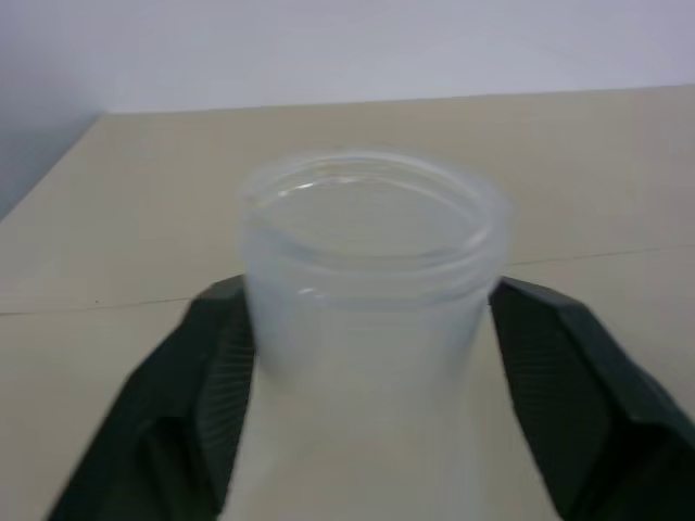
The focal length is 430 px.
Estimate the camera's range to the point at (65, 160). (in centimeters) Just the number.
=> 43.6
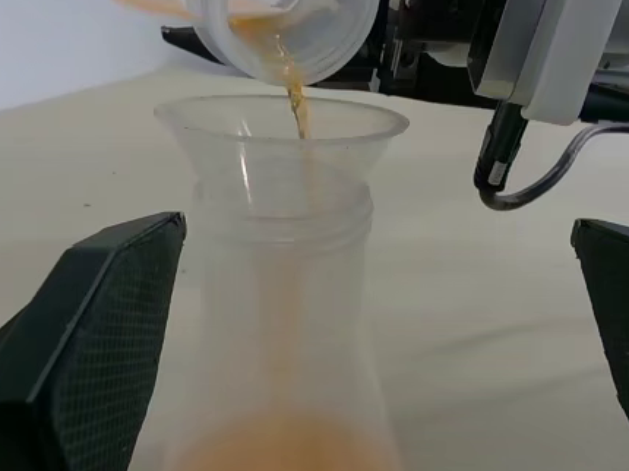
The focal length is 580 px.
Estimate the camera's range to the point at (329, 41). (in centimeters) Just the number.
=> 17.1
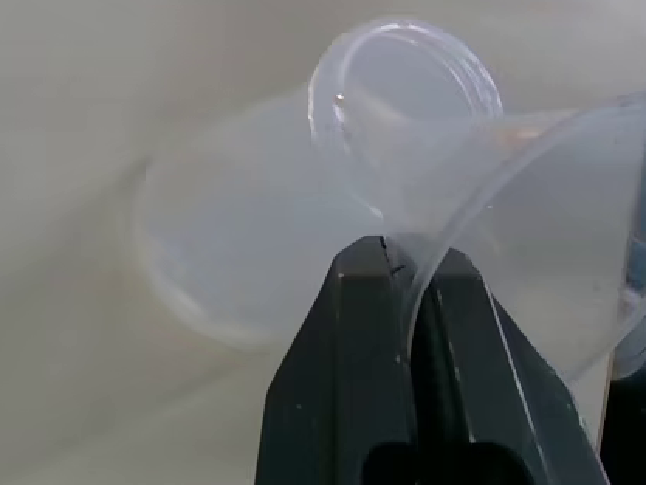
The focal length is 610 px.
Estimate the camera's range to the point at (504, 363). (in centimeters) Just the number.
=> 6.6
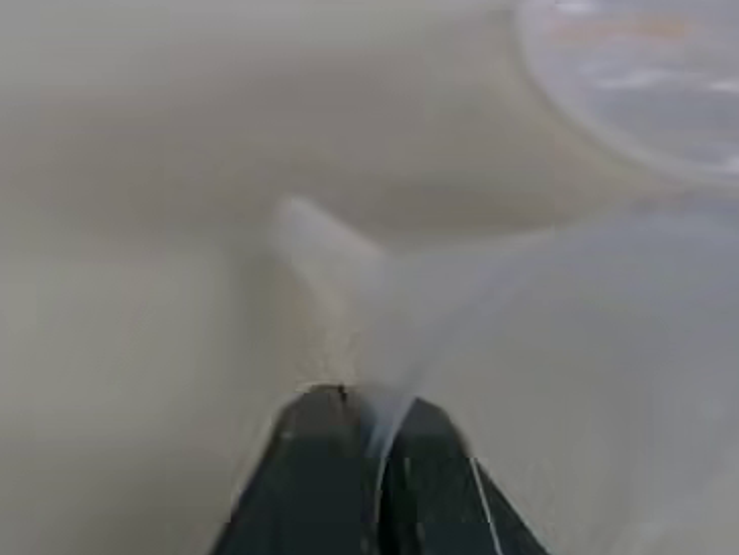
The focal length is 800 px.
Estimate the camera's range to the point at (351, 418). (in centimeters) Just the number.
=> 7.6
